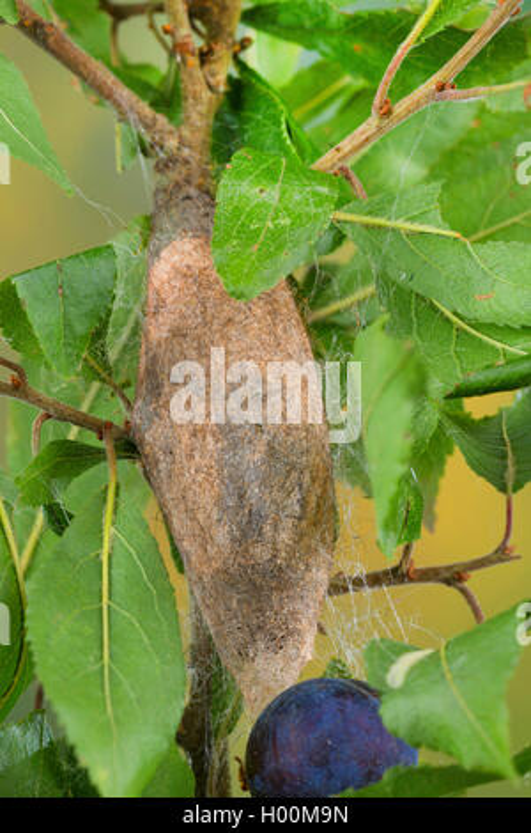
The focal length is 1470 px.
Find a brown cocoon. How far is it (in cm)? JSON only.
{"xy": [236, 474], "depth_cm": 13.6}
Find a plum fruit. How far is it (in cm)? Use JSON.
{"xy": [321, 741], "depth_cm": 11.7}
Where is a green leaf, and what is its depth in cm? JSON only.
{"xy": [128, 658], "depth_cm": 12.2}
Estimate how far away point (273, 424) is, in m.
0.137
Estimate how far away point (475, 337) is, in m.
0.142
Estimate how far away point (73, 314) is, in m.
0.136
